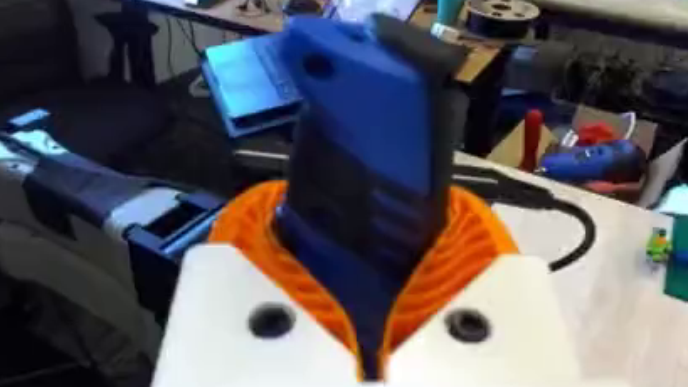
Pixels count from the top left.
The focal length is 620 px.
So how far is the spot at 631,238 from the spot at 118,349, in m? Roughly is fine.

1.4

